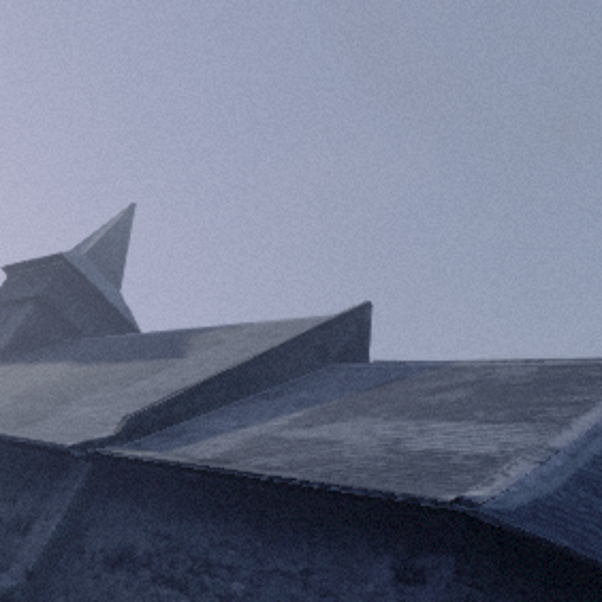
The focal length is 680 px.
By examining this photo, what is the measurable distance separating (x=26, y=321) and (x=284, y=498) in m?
17.6

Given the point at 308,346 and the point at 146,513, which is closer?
the point at 146,513

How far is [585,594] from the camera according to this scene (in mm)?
6316

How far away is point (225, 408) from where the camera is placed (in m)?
12.1

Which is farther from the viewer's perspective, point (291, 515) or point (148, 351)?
point (148, 351)

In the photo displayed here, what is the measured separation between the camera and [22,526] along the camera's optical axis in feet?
32.5

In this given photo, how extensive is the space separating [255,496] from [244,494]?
19 centimetres

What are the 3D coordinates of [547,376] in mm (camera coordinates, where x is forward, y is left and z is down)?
(11035, -3545, 1248)

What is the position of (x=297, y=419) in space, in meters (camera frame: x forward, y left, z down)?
(10.60, 0.06, 1.86)

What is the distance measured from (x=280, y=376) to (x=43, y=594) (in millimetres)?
6288

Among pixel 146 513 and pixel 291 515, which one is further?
pixel 146 513

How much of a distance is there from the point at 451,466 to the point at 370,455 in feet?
3.48

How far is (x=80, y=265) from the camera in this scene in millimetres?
24244

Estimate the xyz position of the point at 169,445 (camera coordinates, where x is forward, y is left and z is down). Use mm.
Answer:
(10143, 1998, 2208)

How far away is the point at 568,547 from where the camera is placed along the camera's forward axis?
5.88 meters

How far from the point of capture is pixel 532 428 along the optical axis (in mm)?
8643

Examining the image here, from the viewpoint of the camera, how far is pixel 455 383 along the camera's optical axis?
1149 cm

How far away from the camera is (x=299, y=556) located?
7260mm

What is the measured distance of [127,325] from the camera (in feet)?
83.9

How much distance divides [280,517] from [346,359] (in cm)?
768

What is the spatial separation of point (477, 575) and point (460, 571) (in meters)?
0.15

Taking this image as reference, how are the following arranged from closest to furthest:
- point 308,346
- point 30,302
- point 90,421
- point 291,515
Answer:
point 291,515
point 90,421
point 308,346
point 30,302

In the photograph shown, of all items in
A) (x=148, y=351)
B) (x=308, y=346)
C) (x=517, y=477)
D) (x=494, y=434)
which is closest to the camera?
(x=517, y=477)
